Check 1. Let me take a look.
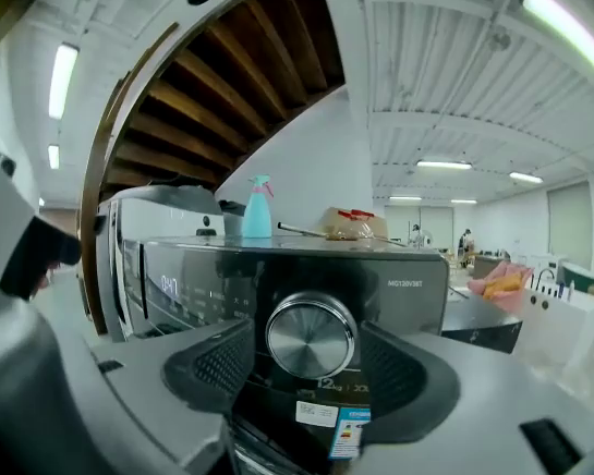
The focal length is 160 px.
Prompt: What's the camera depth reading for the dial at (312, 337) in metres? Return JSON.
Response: {"value_m": 0.09}

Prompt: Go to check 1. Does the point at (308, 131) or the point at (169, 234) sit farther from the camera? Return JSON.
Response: {"value": "point at (308, 131)"}

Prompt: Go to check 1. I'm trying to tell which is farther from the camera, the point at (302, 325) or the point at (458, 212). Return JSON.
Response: {"value": "point at (458, 212)"}

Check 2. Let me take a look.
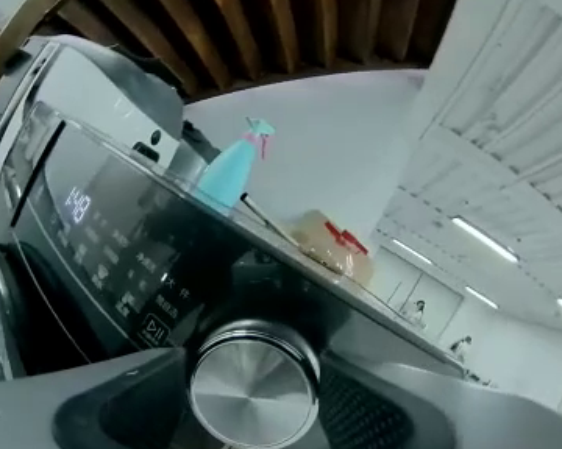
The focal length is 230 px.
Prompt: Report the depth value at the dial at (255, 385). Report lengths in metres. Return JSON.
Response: {"value_m": 0.08}

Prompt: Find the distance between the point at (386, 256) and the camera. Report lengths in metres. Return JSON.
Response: {"value_m": 6.20}

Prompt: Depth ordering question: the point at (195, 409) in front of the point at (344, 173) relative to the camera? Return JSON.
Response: {"value": true}

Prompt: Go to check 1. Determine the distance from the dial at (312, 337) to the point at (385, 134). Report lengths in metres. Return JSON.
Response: {"value_m": 3.51}

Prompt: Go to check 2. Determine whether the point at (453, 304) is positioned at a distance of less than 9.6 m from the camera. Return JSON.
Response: {"value": true}

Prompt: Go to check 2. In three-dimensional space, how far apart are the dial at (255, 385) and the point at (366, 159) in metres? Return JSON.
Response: {"value_m": 1.84}

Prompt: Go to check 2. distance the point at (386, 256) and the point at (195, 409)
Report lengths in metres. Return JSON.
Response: {"value_m": 6.84}

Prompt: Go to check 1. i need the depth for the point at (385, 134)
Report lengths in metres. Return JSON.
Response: {"value_m": 2.49}

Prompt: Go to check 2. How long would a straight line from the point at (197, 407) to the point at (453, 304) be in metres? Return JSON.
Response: {"value_m": 7.14}

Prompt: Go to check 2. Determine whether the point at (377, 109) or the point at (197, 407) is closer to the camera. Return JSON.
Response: {"value": "point at (197, 407)"}

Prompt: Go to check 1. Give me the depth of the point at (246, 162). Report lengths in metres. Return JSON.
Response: {"value_m": 1.84}

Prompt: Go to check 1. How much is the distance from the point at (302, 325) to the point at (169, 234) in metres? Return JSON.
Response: {"value_m": 0.70}

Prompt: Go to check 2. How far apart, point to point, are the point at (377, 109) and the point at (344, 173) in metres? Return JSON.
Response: {"value_m": 0.59}

